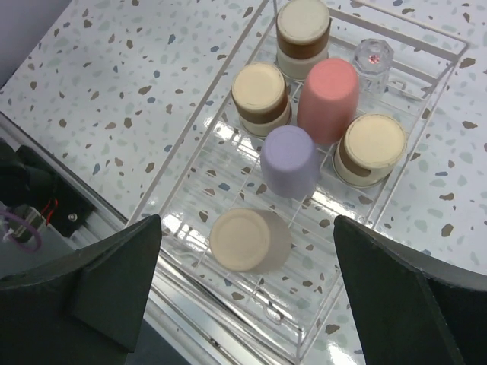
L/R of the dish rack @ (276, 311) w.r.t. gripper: right
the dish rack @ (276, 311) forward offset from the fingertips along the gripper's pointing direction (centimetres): 5.6
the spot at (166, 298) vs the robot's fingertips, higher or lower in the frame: lower
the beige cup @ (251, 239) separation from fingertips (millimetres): 138
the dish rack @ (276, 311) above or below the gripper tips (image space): below
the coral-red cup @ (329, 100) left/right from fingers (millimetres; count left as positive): -87
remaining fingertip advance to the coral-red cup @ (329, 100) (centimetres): 19.5
